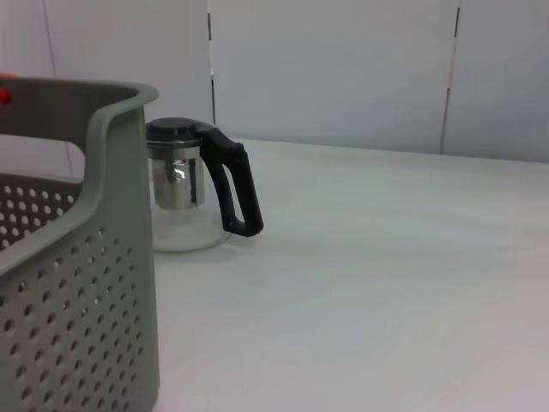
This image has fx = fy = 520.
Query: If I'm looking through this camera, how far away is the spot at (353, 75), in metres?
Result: 0.82 m
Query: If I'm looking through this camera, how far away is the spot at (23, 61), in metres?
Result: 0.50 m
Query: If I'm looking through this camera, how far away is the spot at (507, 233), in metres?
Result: 0.56 m
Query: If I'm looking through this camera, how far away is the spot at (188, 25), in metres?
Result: 0.80 m
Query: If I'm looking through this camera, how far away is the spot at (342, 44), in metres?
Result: 0.81 m
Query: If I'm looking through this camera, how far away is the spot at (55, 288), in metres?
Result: 0.21 m
